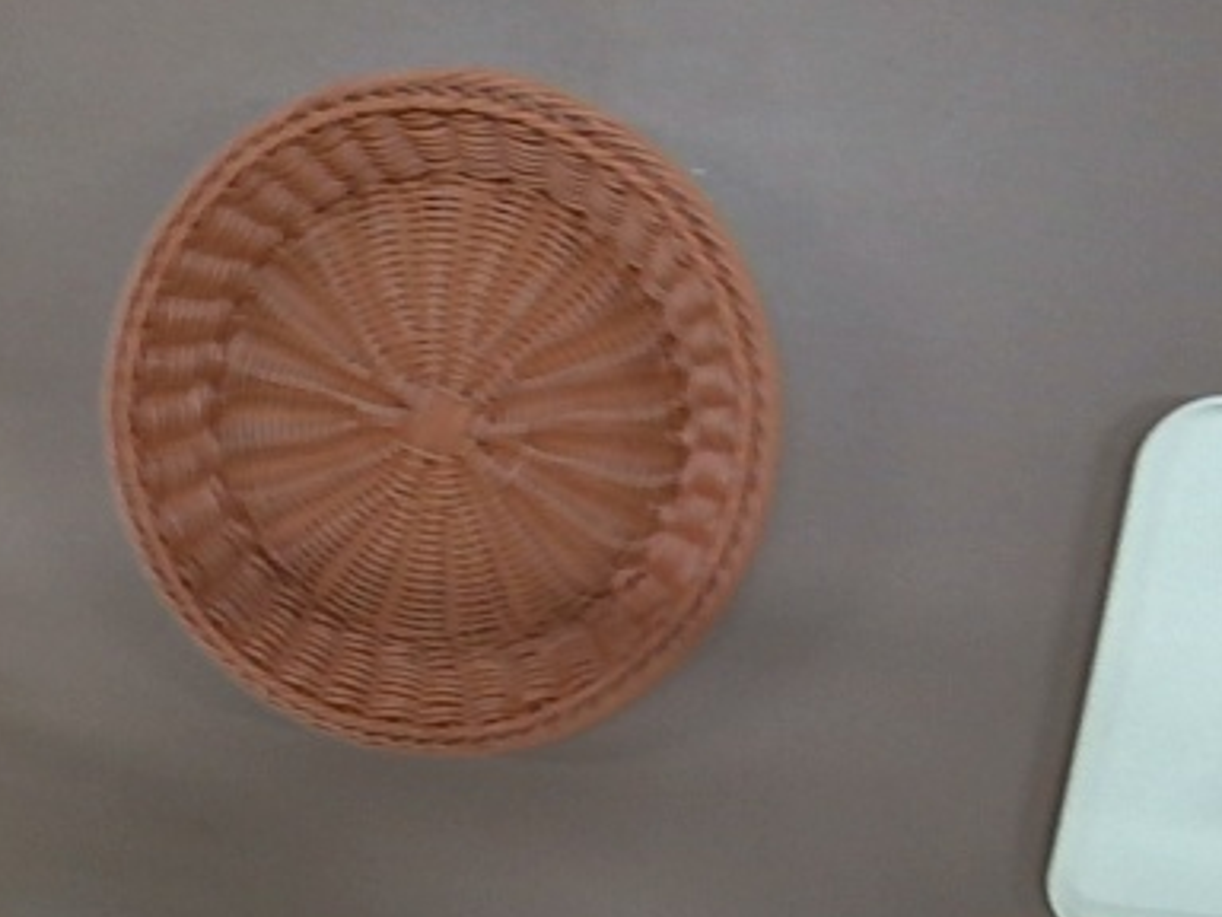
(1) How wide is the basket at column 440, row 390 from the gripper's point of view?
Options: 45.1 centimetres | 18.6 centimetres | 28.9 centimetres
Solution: 28.9 centimetres
